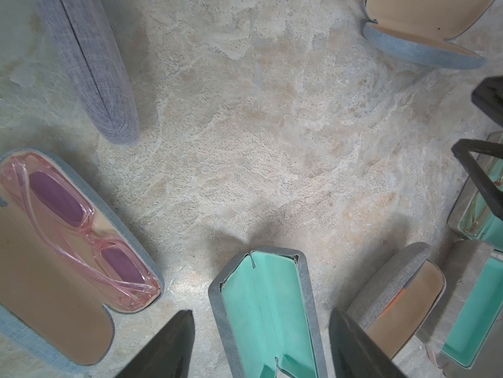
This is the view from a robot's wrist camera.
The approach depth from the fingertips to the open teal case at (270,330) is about 101 millimetres.
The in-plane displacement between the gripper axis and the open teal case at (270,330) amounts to 9 millimetres right and 166 millimetres down.
